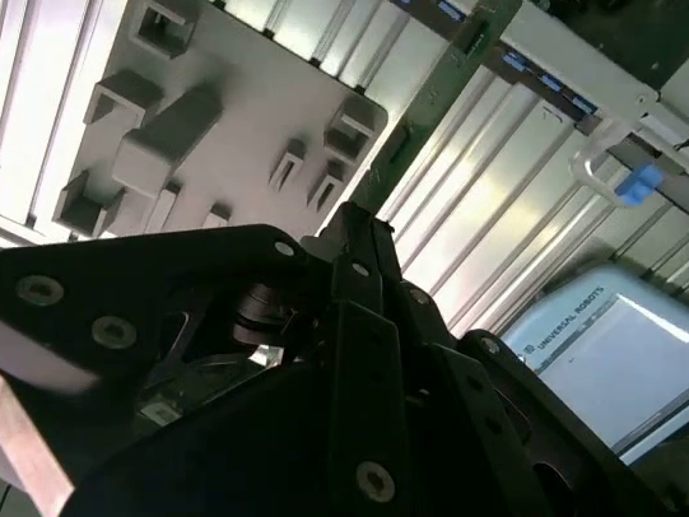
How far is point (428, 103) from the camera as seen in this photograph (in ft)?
0.561

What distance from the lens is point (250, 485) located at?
6.4cm

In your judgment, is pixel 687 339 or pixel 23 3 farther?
pixel 687 339

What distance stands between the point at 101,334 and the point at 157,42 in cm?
32.2

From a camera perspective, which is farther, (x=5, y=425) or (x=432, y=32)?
(x=432, y=32)

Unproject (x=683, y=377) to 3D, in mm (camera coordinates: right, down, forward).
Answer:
(335, 118, 505)

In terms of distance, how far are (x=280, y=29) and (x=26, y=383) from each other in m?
0.353

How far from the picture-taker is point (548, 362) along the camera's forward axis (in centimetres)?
49.0

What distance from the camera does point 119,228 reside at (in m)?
0.447

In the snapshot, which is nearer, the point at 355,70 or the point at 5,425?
the point at 5,425

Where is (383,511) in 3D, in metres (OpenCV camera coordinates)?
(0.005, 0.031, 0.062)

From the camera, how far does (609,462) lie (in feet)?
0.326

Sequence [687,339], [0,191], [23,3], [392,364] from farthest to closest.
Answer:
[687,339] > [0,191] > [23,3] > [392,364]

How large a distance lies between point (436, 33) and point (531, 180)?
0.480ft

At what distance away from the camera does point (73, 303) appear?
7.4 cm

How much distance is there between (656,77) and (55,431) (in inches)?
10.66

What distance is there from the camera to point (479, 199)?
43.9cm

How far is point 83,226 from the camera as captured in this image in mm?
409

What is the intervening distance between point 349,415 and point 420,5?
0.341 m

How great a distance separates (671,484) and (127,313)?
7.771 feet

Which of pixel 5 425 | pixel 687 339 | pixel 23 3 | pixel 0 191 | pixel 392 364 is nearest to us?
pixel 5 425

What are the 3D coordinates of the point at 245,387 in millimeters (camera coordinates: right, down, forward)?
(-16, 20, 79)

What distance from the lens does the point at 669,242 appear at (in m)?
0.456
